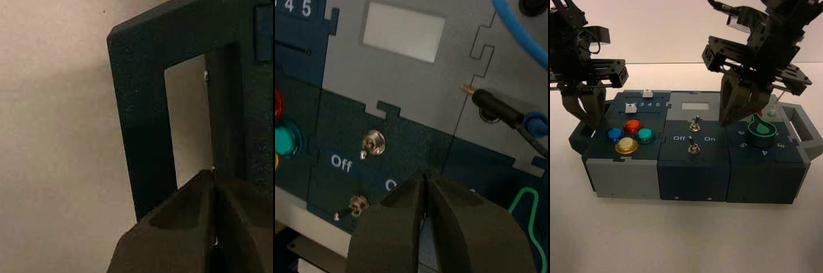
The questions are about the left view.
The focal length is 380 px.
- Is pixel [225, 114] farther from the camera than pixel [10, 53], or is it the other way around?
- Pixel [10, 53] is more distant.
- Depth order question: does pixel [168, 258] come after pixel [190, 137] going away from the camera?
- No
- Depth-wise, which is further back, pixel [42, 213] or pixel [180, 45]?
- It would be pixel [42, 213].
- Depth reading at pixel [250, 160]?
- Pixel [250, 160] sits about 12.1 centimetres away.
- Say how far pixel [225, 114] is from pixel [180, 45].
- It's about 3.8 centimetres.
